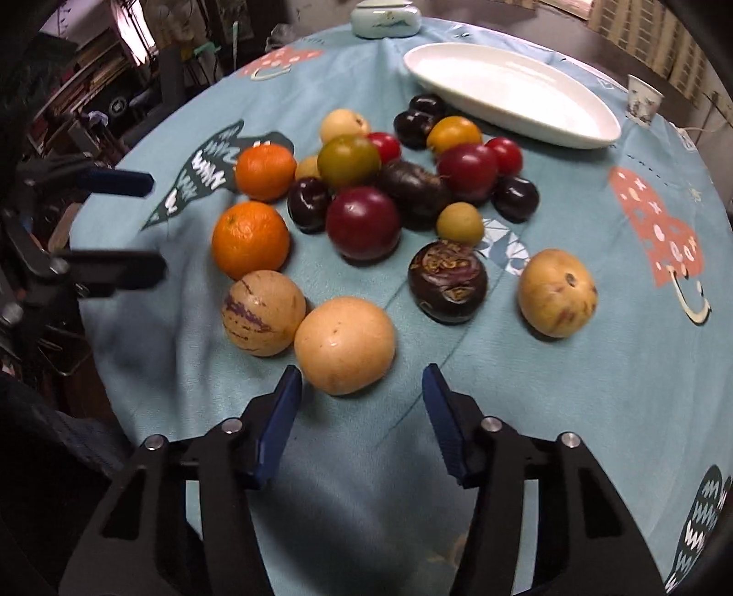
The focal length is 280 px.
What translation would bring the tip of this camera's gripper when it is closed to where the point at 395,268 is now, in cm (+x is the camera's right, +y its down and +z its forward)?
(1.6, -5.3, 2.4)

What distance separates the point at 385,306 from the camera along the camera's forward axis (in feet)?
0.474

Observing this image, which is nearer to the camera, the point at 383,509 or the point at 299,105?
the point at 383,509

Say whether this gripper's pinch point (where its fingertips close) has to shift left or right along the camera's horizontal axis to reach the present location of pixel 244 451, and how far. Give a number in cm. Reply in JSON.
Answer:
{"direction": "left", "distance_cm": 3.5}

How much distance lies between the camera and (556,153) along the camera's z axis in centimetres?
18.0

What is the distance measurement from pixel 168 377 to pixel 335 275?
119 millimetres

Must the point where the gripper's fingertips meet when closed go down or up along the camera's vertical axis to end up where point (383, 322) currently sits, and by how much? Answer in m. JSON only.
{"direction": "up", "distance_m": 0.027}

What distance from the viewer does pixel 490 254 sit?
0.501 feet

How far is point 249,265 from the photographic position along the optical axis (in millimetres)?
139

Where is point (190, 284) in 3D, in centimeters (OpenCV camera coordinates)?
(-11.5, -1.0, 16.3)

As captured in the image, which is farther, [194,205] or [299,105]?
[299,105]

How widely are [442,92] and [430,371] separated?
222 millimetres

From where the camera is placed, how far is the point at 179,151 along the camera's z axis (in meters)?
0.248

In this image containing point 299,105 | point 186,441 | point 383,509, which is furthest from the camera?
point 299,105

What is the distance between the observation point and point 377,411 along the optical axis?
0.124 metres

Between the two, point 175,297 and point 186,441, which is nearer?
point 186,441

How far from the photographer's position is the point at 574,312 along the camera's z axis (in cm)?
10.4

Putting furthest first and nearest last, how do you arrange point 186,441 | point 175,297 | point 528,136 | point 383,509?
point 528,136 > point 175,297 > point 383,509 > point 186,441

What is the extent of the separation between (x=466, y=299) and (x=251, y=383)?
113 millimetres

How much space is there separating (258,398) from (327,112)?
0.262 metres

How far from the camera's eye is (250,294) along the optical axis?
116 millimetres

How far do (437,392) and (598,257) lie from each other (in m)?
0.156

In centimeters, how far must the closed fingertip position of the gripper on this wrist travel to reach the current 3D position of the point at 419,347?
3.0

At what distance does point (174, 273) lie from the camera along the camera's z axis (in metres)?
0.168

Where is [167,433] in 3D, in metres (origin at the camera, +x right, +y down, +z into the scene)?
(-0.112, 0.077, 0.119)

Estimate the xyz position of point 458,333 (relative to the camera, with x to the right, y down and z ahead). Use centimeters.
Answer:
(4.8, 1.7, 13.5)

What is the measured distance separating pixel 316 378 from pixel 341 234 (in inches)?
2.79
